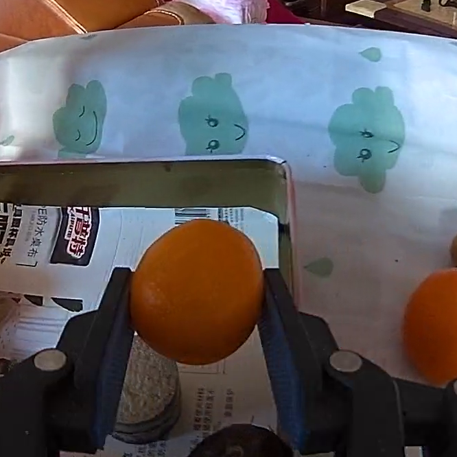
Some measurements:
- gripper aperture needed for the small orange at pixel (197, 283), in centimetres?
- I'd put it at 3.5 centimeters.
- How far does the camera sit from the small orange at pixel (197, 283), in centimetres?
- 10.3 centimeters from the camera.
